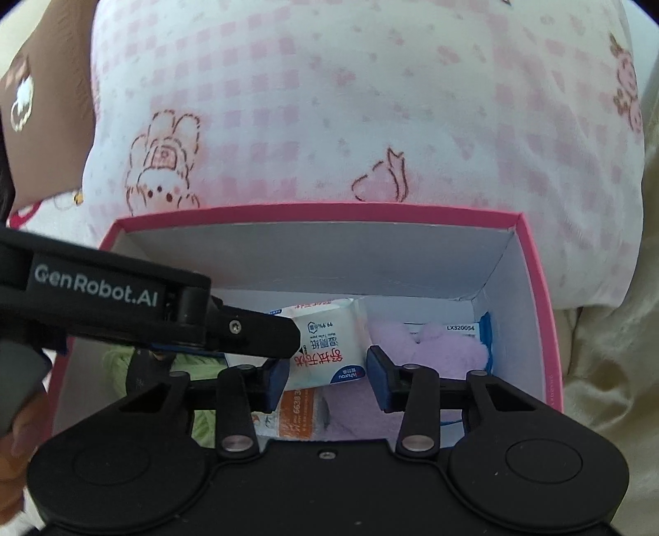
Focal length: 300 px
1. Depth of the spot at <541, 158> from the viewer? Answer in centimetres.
~16.6 centimetres.
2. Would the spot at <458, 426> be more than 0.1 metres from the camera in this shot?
Yes.
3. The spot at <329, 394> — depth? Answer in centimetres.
~18.3 centimetres.
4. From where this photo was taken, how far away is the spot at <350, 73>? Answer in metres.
~0.178 metres.
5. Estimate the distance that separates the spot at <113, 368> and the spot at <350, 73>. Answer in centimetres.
~27.1 centimetres.
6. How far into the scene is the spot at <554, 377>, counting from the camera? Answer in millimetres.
~104 millimetres.
